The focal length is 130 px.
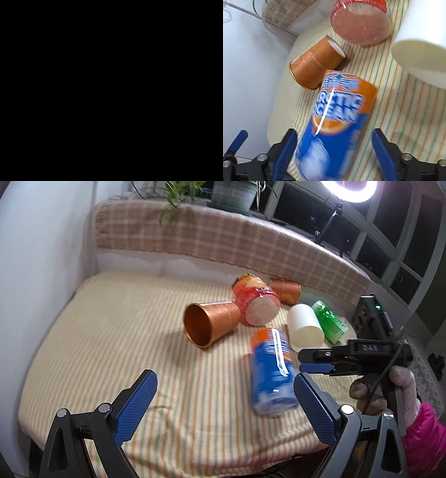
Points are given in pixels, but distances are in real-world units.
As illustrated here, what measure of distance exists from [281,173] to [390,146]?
7.7 centimetres

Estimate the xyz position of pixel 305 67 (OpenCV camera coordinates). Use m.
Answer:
(-0.047, -0.038, 0.214)

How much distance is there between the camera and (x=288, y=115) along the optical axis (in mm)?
332

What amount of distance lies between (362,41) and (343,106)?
112 millimetres

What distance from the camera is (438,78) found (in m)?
0.09

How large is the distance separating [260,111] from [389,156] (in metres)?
0.56

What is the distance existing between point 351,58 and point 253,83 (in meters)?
0.45

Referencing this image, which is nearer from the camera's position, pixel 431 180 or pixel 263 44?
pixel 431 180

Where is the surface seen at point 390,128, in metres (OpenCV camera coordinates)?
(0.061, 0.041, 0.132)

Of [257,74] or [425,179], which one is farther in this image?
[257,74]

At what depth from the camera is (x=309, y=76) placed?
0.723ft

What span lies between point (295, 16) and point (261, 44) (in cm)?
19.6

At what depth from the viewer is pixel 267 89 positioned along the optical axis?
527 mm

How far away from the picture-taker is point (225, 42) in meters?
0.38

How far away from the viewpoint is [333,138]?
120 mm

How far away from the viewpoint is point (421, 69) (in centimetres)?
9.8

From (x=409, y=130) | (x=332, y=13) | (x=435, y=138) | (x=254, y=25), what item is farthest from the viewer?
(x=254, y=25)

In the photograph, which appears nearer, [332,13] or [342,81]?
[342,81]

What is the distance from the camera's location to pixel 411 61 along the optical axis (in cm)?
9.6

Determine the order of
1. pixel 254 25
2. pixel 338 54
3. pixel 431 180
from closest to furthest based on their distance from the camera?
pixel 431 180 < pixel 338 54 < pixel 254 25

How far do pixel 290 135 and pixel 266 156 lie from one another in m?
0.03

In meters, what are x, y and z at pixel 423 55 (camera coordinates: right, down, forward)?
(0.062, -0.025, 0.076)

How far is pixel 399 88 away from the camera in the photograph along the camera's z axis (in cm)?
13.9
